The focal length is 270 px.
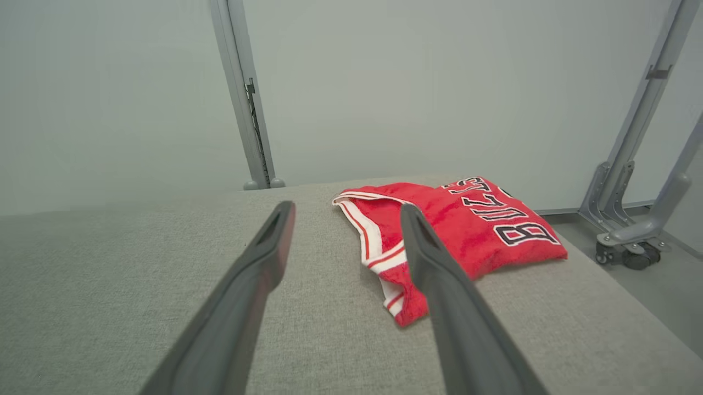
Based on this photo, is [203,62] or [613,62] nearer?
[203,62]

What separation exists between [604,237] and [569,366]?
75.5 cm

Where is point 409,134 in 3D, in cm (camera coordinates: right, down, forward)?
(15.7, -15.3, 68.6)

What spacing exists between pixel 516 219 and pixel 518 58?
1.682 feet

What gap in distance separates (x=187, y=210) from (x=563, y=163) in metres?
0.936

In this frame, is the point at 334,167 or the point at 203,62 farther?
the point at 334,167

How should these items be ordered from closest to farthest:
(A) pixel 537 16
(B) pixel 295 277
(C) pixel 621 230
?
(B) pixel 295 277, (A) pixel 537 16, (C) pixel 621 230

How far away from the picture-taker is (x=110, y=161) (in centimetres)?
65.1

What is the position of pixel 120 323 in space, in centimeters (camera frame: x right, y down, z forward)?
(-19.3, 11.0, 21.6)

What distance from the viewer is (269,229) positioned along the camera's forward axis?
90 millimetres

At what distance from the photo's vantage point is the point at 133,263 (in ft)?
0.915

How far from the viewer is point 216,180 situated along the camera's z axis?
2.302 ft

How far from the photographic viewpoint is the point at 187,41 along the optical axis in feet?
1.788

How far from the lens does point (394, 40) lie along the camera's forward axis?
22.74 inches

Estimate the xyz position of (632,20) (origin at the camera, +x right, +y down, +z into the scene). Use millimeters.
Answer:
(657, -402, 569)

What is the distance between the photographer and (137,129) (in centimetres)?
62.0

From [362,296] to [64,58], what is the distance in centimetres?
78.3

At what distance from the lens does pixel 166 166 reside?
67.1 centimetres

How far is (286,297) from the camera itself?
0.772 feet

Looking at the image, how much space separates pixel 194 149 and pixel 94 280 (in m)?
0.463

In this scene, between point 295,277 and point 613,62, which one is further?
point 613,62

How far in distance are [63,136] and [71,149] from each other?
0.034 meters

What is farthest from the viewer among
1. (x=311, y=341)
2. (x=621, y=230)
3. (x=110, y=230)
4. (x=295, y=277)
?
(x=621, y=230)
